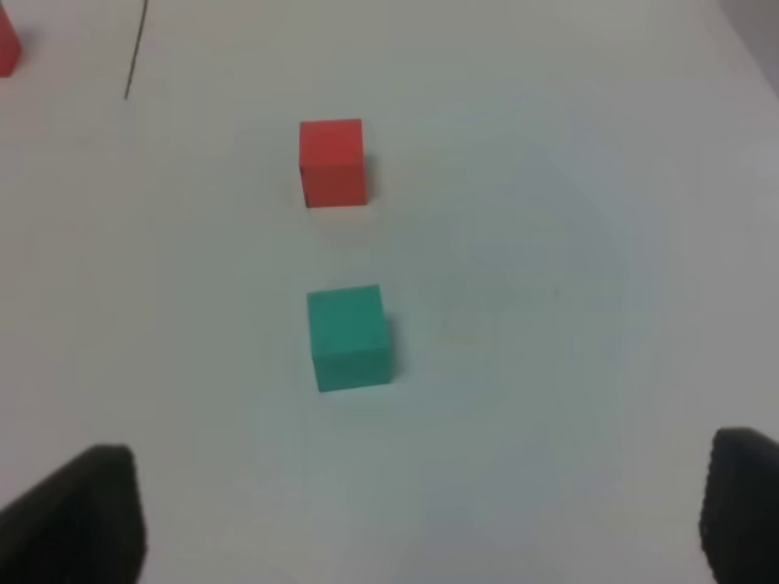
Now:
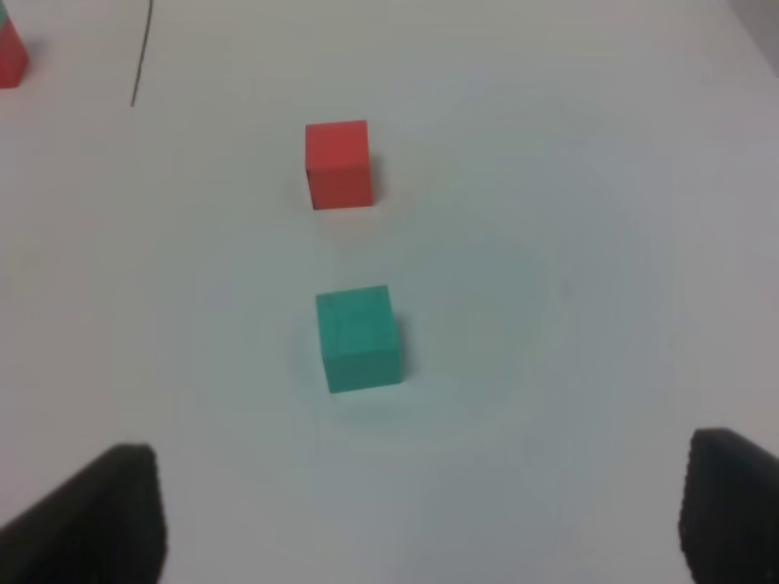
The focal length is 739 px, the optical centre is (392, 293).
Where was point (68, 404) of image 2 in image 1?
[54, 398]
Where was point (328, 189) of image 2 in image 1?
[321, 186]
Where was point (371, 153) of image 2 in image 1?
[366, 152]
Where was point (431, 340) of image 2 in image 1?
[422, 340]
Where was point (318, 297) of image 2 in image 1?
[309, 296]
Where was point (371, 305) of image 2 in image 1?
[363, 305]
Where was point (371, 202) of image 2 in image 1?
[365, 201]
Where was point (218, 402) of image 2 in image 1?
[206, 398]
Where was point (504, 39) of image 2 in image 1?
[500, 41]
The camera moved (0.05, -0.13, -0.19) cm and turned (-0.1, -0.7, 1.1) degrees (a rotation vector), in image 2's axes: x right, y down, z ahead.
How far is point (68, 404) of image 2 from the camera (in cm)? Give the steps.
In image 1: (54, 398)
Lens distortion: small
Without the rotation = (54, 398) rotated by (0.1, 0.7, -1.1) degrees = (67, 402)
Disparity in y = 402 − 404 = -2 px, too small to triangulate
Depth ≈ 39.5 cm
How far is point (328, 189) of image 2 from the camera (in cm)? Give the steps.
In image 1: (321, 186)
Lens distortion: small
Without the rotation = (321, 186) rotated by (0.1, 0.7, -1.1) degrees = (328, 186)
Disparity in y = 186 − 189 = -3 px, too small to triangulate
Depth ≈ 46.9 cm
